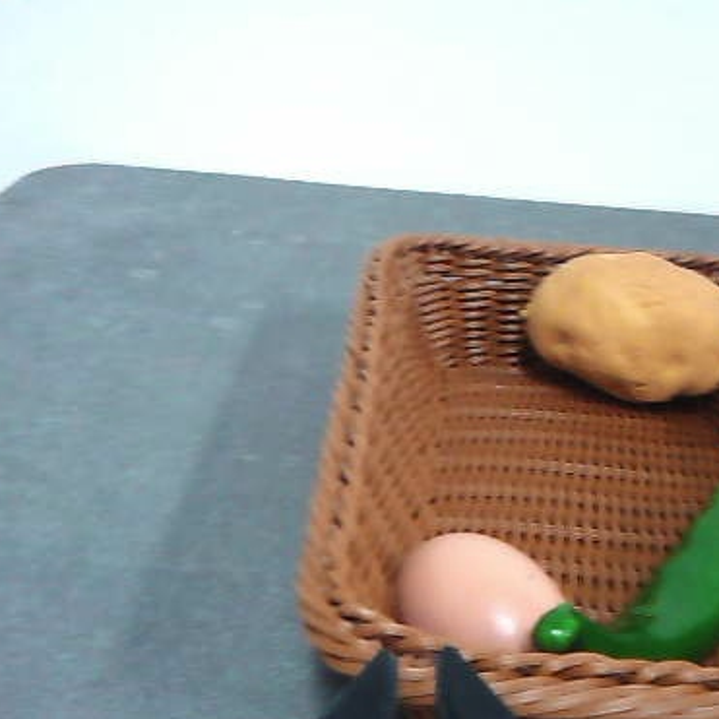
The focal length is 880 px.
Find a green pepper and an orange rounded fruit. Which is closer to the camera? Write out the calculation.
Green pepper: at (714, 564), depth ≈ 27.6 cm
Orange rounded fruit: at (634, 324), depth ≈ 37.4 cm
Depths: 27.6 < 37.4
Closer to the camera: green pepper
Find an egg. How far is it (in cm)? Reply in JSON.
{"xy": [475, 590], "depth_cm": 24.5}
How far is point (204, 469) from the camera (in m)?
0.362
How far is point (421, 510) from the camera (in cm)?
32.5
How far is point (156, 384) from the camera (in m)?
0.417
